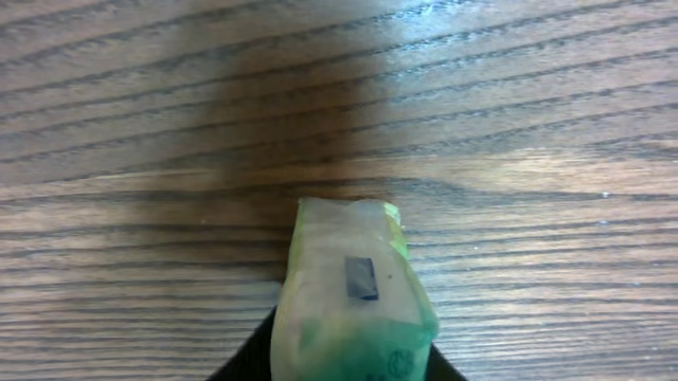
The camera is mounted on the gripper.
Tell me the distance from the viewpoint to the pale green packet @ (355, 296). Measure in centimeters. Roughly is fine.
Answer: Depth: 6 centimeters.
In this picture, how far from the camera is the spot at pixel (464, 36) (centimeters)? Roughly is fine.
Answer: Around 8 centimeters.
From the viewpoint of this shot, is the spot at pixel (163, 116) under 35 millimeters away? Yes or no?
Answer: no
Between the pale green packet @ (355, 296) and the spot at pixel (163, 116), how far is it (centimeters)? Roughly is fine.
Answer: Approximately 7 centimeters.
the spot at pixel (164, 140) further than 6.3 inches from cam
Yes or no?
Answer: no
